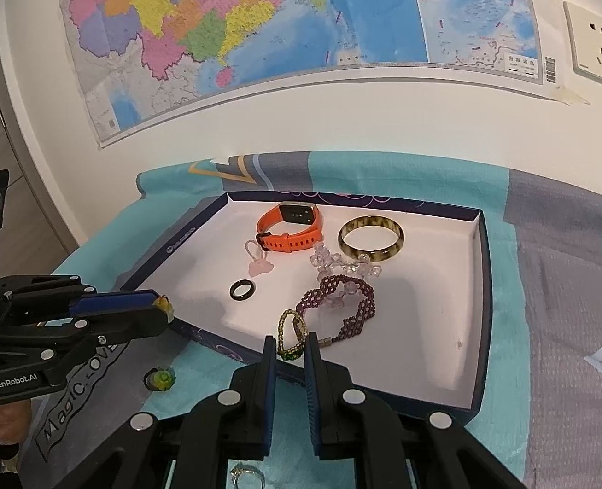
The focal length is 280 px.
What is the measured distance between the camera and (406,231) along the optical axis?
260mm

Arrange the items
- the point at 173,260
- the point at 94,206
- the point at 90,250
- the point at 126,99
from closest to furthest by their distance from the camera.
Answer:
the point at 173,260 → the point at 90,250 → the point at 126,99 → the point at 94,206

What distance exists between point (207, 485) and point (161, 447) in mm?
24

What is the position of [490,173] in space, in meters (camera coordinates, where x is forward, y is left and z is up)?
(0.262, -0.215, 0.086)

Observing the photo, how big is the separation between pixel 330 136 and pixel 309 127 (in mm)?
30

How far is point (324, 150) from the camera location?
1.204 feet

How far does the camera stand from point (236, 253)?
0.286m

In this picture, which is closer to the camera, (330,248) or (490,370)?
(490,370)

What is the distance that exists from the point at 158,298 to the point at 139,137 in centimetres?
52.5

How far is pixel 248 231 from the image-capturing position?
31.7cm

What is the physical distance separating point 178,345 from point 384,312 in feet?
0.542

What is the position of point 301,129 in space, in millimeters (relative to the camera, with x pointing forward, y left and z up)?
(364, -2, 158)

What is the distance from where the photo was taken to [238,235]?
315mm

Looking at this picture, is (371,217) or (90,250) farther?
(90,250)

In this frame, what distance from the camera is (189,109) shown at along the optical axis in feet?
1.378

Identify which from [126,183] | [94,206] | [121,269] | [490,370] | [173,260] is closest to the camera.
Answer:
[490,370]

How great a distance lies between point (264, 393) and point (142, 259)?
0.316 m

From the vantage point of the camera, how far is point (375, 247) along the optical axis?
9.86 inches

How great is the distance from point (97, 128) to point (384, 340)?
809 mm

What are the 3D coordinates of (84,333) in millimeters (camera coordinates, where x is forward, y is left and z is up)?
(103, 105, -40)

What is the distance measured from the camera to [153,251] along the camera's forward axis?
1.091 ft

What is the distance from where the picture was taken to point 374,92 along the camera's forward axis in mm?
290

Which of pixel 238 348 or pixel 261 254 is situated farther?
pixel 261 254
